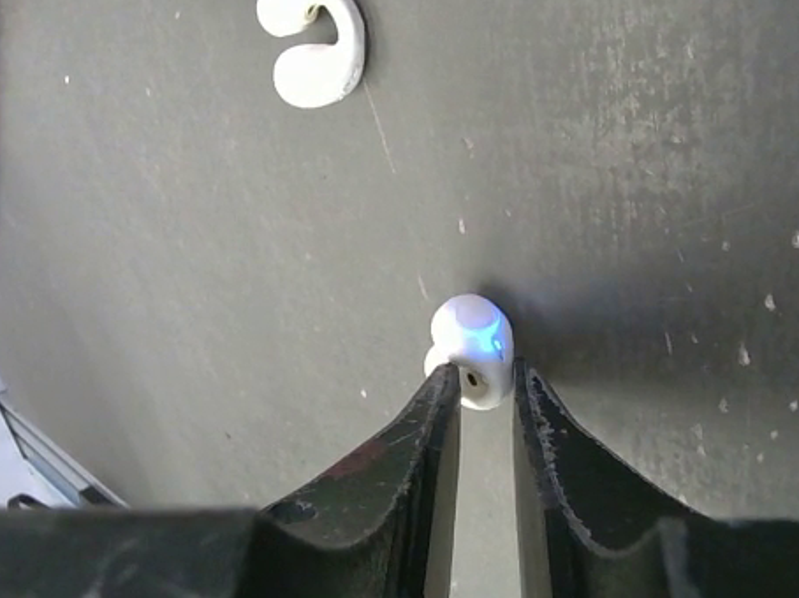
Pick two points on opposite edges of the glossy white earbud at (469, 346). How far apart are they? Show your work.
True size ≈ 2.6 cm
Edges: (469, 294), (469, 408)
Size in pixels = 408 - 294 = 114 px
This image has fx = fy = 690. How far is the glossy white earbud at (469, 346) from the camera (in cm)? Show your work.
Distance = focal length × true size / size in pixels = 690 × 2.6 / 114 = 15.7 cm
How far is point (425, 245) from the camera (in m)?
0.160
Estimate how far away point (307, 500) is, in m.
0.077
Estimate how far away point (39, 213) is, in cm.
34.2
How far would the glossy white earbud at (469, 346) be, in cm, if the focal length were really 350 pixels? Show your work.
Distance = focal length × true size / size in pixels = 350 × 2.6 / 114 = 8.0 cm
